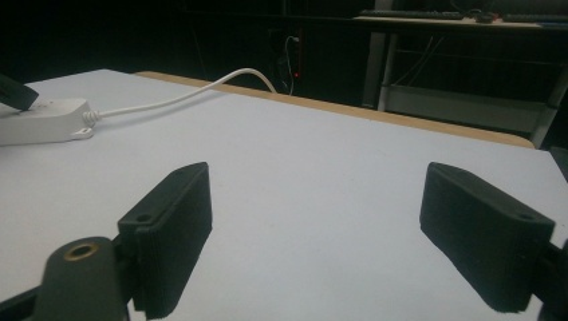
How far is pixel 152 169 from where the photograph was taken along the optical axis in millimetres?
281

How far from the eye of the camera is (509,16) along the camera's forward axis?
3.772 ft

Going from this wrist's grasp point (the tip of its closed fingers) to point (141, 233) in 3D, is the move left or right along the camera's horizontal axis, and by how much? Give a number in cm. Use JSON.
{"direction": "left", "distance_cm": 3.7}

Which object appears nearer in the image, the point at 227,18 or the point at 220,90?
the point at 220,90

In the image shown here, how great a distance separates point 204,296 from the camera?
0.162 metres

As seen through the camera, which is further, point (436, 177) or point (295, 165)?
point (295, 165)

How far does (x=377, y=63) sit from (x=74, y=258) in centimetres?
193.0

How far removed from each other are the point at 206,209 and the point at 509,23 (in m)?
1.414

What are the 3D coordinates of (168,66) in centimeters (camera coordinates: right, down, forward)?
(-60.9, -49.7, 153.1)

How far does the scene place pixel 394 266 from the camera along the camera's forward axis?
182 millimetres

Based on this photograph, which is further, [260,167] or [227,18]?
[227,18]

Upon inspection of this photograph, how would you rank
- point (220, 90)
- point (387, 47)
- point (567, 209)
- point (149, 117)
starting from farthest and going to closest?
point (387, 47) → point (220, 90) → point (149, 117) → point (567, 209)

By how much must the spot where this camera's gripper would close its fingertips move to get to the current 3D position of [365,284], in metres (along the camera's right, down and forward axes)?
(0.039, 0.067, 0.058)

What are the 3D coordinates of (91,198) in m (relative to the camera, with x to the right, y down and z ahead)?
(-0.158, 0.032, 0.238)

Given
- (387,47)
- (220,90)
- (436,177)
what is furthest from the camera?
(387,47)

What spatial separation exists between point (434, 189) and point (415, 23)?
1.139 meters

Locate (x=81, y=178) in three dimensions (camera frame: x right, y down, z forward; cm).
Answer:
(-18.5, 1.7, 26.4)

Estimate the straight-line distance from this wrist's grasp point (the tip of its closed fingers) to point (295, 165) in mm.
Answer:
180

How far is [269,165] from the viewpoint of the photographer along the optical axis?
29.1 cm

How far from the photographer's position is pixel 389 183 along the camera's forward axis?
0.264 metres

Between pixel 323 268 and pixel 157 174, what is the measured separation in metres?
0.178

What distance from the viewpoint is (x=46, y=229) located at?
206 mm

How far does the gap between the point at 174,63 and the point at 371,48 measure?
45.11 inches

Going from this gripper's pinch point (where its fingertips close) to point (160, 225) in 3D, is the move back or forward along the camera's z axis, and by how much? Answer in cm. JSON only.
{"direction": "back", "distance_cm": 5.2}

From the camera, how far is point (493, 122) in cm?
153.5

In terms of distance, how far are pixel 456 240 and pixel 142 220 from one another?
0.084 meters

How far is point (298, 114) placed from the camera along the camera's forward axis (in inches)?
16.42
